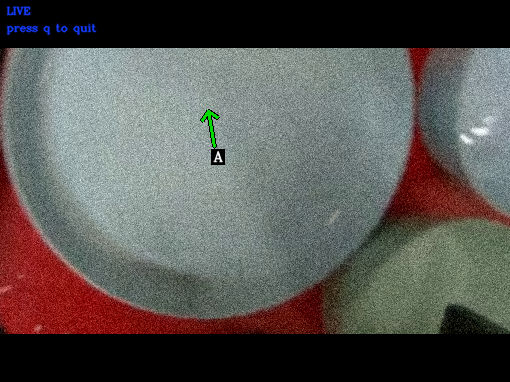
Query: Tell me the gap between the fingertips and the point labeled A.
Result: approx 13.7 centimeters
